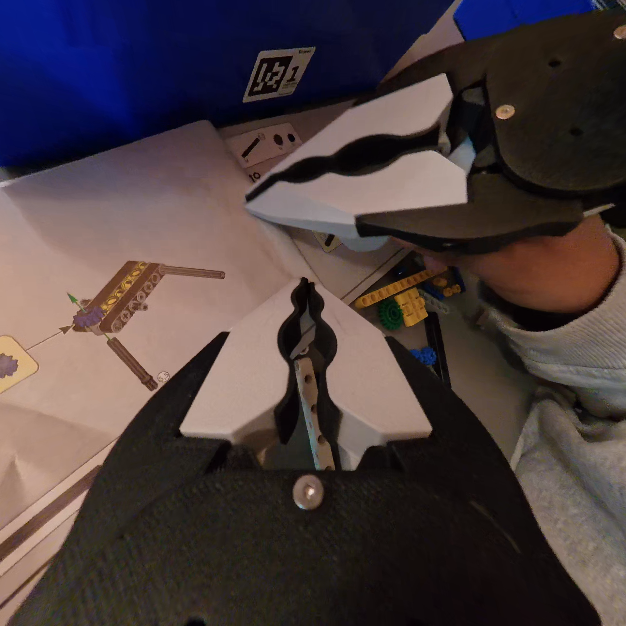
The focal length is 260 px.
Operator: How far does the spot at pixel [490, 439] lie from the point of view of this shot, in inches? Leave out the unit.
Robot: 2.5
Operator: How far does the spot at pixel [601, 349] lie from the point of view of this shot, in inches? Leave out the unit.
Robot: 5.9
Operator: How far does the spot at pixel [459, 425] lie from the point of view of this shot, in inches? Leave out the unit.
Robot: 2.6
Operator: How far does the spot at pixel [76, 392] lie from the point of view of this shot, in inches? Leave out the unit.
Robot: 3.9
